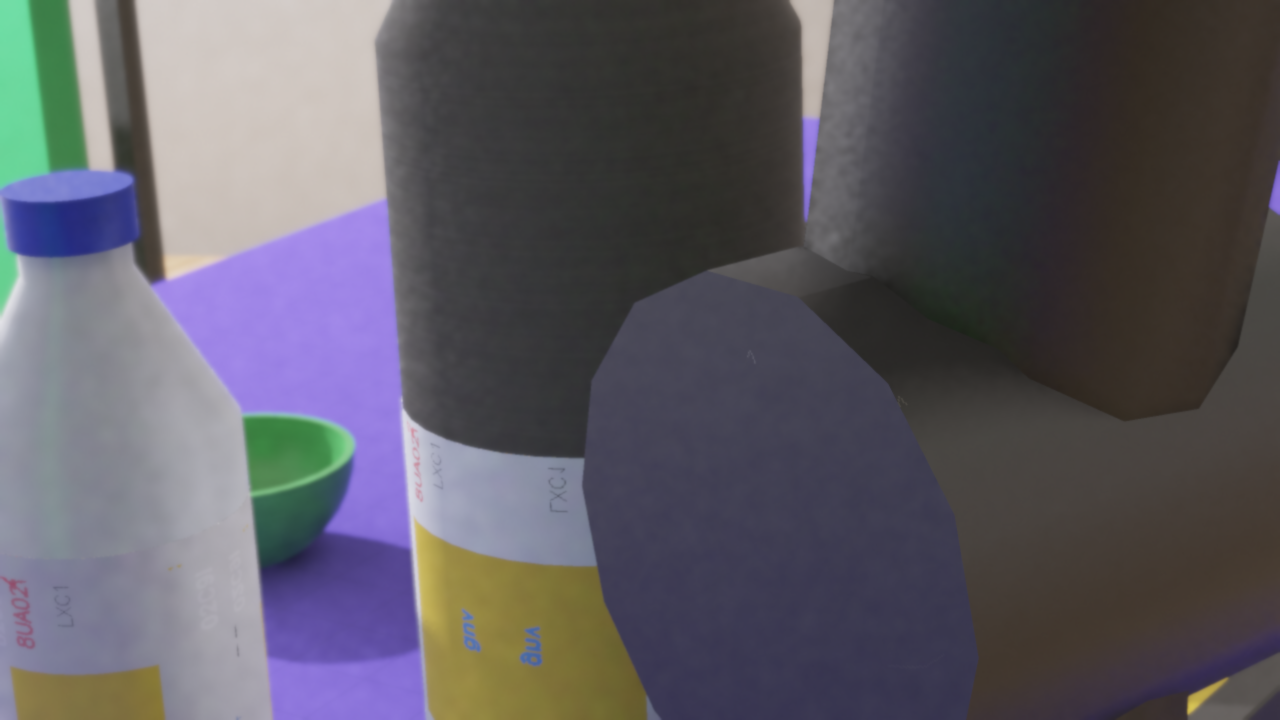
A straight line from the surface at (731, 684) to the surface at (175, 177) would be 341.0 centimeters long.
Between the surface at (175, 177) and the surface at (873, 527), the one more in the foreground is the surface at (873, 527).
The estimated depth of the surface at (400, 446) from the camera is 89.1 centimeters.
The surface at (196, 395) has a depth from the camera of 51.0 centimeters.
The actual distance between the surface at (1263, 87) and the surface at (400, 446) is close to 60.1 centimeters.
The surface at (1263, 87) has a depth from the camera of 32.6 centimeters.
